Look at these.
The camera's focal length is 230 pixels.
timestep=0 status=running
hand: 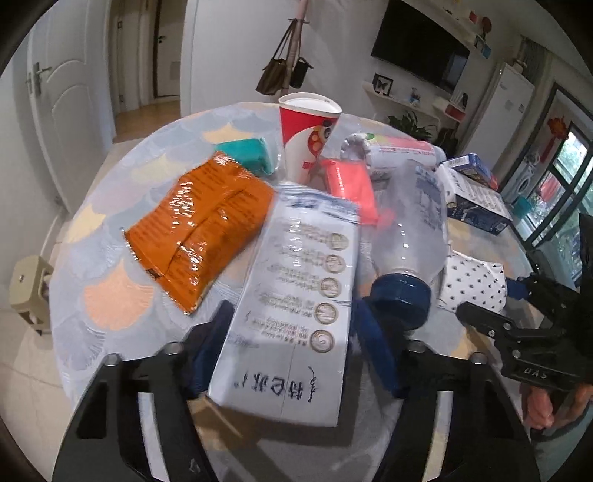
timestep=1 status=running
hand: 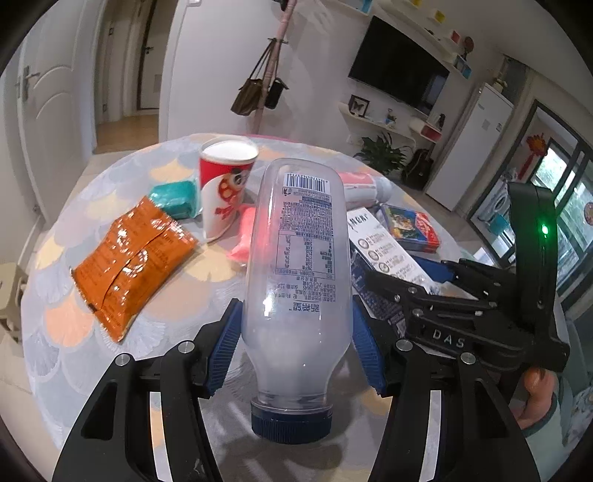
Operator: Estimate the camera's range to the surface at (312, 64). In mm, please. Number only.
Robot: 1276
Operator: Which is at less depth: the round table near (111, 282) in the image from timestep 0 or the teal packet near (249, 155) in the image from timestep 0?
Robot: round table
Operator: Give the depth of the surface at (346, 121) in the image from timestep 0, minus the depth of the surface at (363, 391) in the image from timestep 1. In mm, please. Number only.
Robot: 184
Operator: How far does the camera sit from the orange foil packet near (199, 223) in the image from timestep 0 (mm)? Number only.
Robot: 139
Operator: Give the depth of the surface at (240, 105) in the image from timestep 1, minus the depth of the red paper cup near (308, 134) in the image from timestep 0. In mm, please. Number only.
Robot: 983
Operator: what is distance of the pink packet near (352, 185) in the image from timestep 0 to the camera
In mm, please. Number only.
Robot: 175
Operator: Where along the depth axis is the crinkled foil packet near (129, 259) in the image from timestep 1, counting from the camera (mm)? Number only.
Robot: 143
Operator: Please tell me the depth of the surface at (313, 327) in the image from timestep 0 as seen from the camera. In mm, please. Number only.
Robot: 97
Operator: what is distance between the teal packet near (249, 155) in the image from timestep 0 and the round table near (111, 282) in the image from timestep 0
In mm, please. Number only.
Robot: 147
